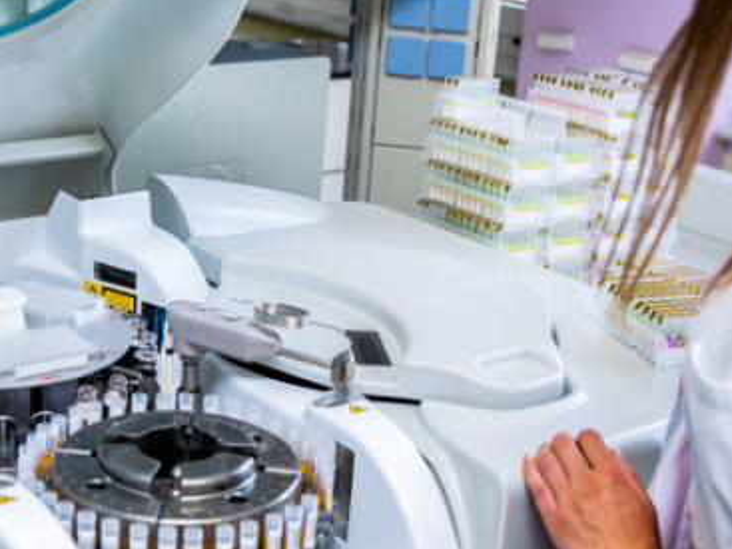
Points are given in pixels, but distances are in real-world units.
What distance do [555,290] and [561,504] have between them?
1.59 feet

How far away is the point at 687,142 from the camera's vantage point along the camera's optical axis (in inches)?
33.5

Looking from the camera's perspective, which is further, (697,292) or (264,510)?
(697,292)

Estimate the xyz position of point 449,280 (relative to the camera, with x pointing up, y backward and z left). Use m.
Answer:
(-0.01, -1.46, -0.10)

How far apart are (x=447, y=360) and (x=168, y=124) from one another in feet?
2.28

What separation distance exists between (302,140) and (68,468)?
94 cm

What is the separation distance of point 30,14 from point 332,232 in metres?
0.48

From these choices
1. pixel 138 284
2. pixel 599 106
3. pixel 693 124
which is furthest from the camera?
pixel 599 106

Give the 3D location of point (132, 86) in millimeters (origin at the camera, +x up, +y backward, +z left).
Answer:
(246, -1613, 306)

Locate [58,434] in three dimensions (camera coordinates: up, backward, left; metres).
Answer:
(-0.15, -1.12, 0.28)

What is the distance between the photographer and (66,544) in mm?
918

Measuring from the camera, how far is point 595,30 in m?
4.97

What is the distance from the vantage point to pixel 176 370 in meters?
1.36

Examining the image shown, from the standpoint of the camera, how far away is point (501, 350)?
1285mm

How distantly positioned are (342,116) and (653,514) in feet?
5.53

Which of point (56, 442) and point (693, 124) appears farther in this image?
point (56, 442)

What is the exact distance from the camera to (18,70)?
61.9 inches

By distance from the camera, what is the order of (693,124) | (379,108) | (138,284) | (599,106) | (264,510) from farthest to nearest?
(379,108), (599,106), (138,284), (264,510), (693,124)

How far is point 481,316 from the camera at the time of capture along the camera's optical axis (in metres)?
1.36

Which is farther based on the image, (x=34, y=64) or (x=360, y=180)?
(x=360, y=180)

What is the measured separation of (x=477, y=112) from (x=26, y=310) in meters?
0.69

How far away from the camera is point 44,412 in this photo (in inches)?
45.5

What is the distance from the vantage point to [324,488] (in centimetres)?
115
